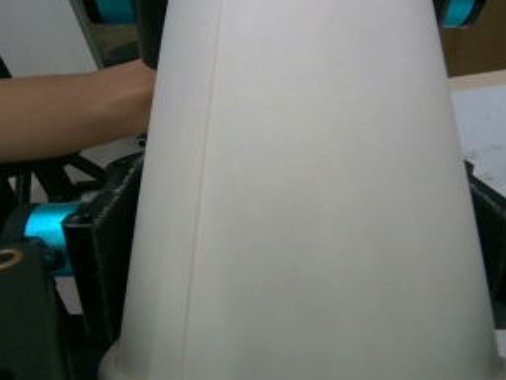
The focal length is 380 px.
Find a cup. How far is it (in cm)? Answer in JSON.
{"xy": [312, 203], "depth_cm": 6.4}
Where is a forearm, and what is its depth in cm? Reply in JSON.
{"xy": [18, 110], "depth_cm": 34.7}
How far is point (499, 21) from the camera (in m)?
1.644
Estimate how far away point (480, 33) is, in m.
1.678
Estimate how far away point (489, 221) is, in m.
0.079
